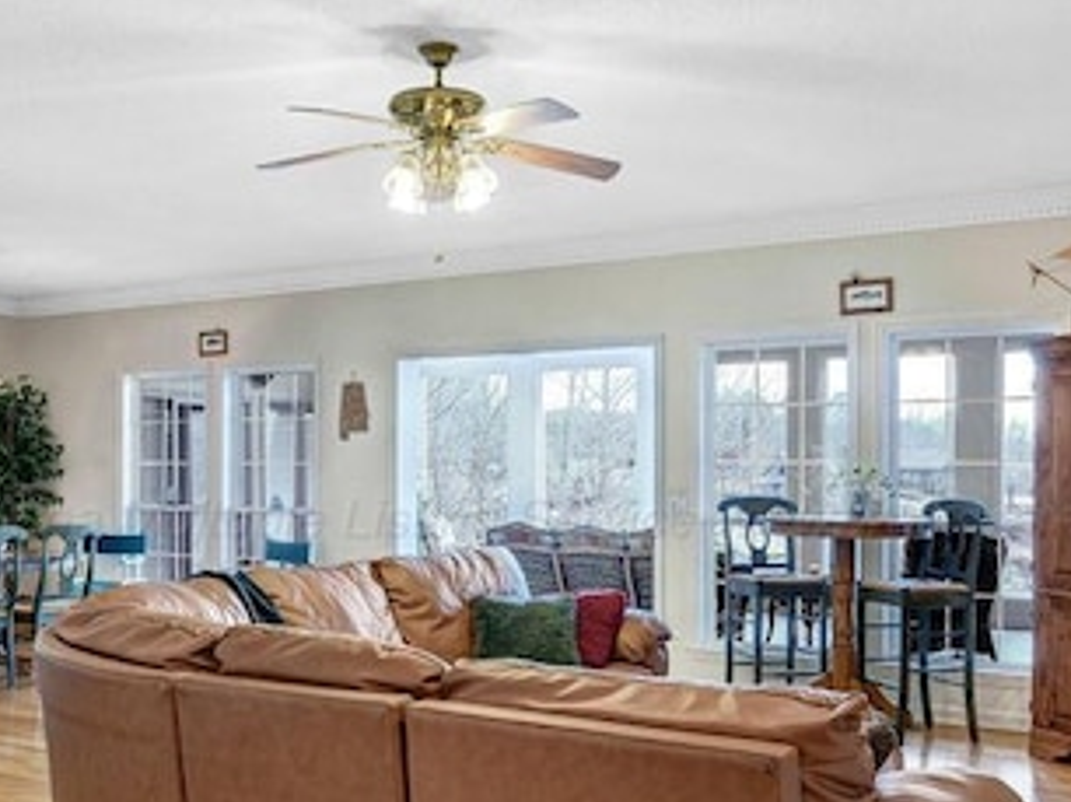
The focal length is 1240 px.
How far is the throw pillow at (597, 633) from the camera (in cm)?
540.2
